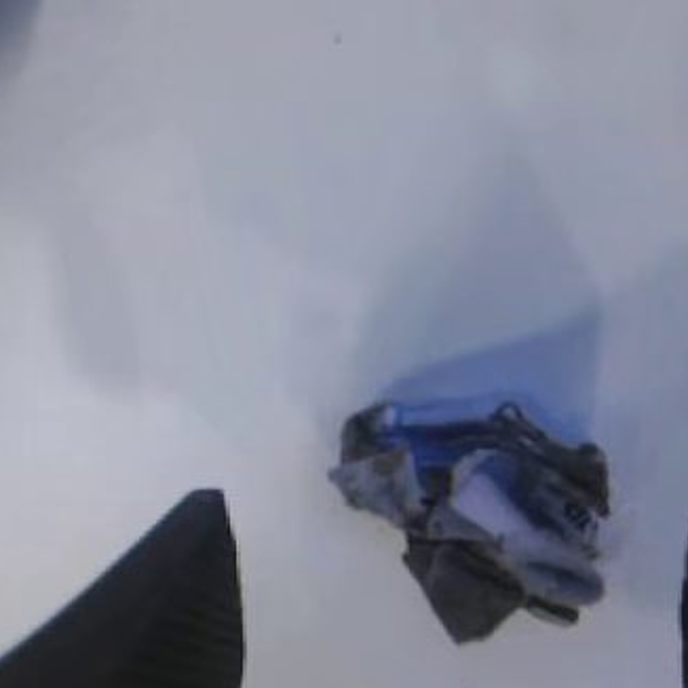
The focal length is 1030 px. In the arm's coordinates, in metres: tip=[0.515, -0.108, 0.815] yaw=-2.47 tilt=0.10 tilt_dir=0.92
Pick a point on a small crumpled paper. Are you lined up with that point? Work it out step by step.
Small crumpled paper: pixel (486, 516)
Going straight down, the gripper lands at: (454, 502)
Error right in the image ≈ 0.004 m
Error up in the image ≈ 0.000 m
Image right, in the arm's axes = (cos(yaw), sin(yaw)) = (cos(-2.47), sin(-2.47)) = (-0.783, -0.622)
Image up, in the arm's axes = (-sin(yaw), cos(yaw)) = (0.622, -0.783)
Move = error right · image right + error up · image up = 0.004 · (-0.783, -0.622) + 0.000 · (0.622, -0.783) = (-0.003, -0.002) m
Goal = tip + move = (0.515, -0.108) + (-0.003, -0.002) = (0.512, -0.110) m
Length of the move = √((-0.003)² + (-0.002)²) = 0.004 m
Lined up (within 0.02 m)? 0.004 < 0.02, so yes
